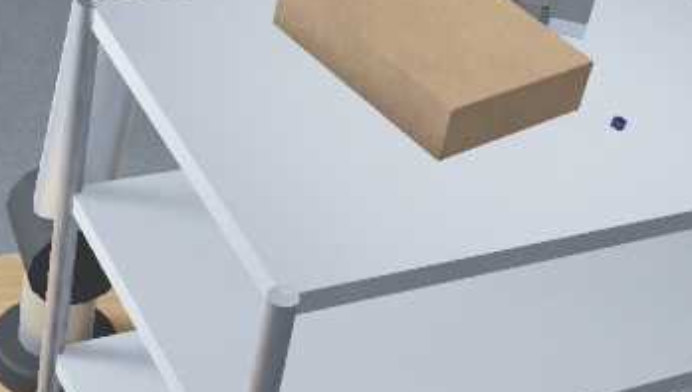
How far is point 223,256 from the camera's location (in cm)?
117.4

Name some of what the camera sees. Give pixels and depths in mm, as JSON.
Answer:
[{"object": "box", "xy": [431, 46], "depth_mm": 1061}]

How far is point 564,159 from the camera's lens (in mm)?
1059

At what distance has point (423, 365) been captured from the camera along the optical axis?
1121mm

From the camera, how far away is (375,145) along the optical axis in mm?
1034

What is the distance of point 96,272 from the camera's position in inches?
56.07

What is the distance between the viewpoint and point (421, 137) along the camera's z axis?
103.6 centimetres

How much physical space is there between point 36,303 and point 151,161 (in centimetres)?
149.3

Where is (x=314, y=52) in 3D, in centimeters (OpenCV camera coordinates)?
(-2.1, -9.7, 109.8)

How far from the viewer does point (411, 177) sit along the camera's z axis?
1.01 m

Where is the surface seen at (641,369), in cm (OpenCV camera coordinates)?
(21.0, 12.3, 115.7)

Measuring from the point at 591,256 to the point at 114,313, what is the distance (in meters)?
0.55

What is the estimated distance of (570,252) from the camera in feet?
3.30
